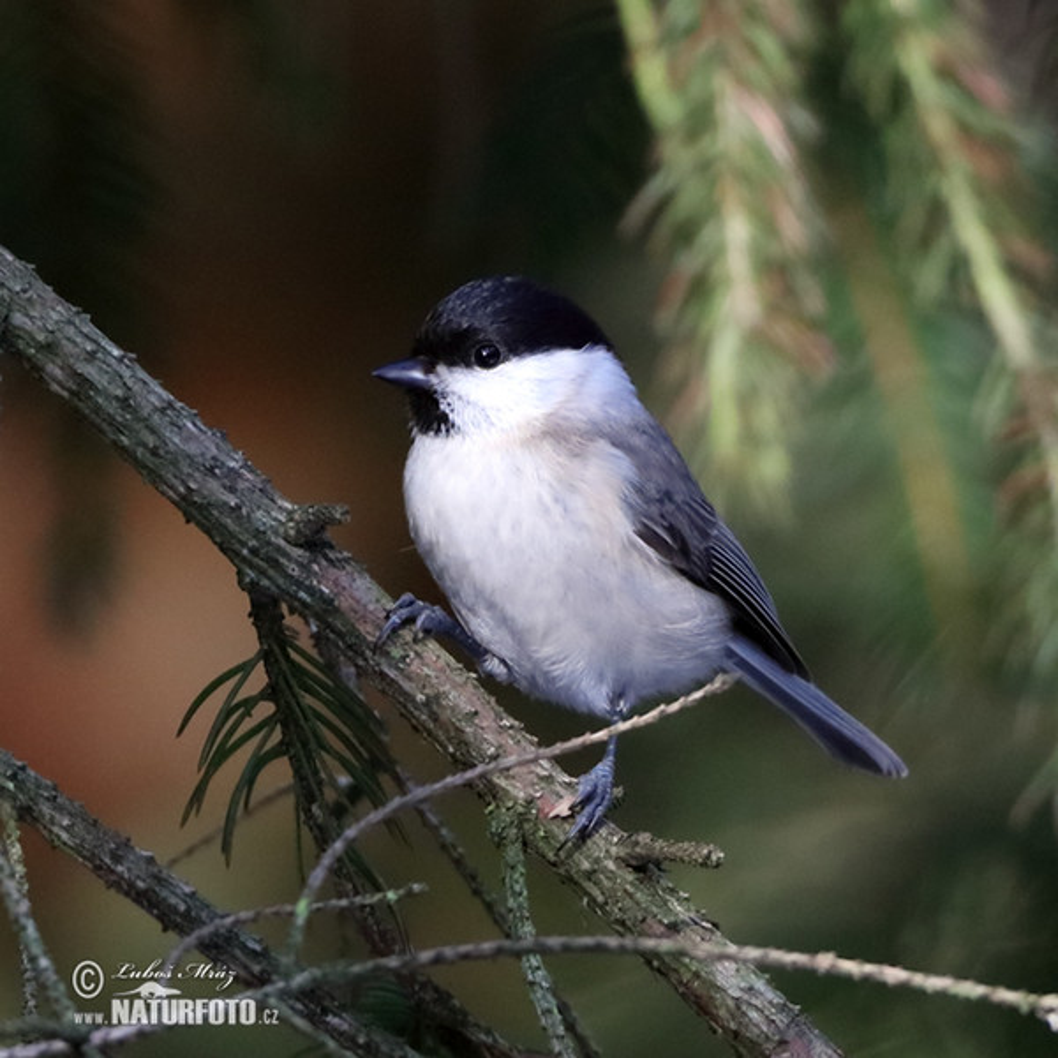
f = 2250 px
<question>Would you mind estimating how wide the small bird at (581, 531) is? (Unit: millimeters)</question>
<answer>roughly 59 millimetres</answer>
